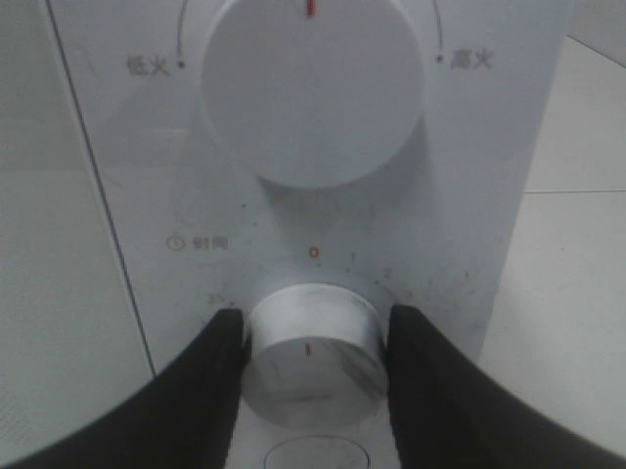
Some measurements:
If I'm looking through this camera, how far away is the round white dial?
~7.9 cm
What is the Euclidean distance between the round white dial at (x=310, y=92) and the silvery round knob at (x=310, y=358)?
~6.3 cm
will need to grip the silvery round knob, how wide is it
~3.1 cm
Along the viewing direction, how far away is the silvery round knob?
~11.3 cm
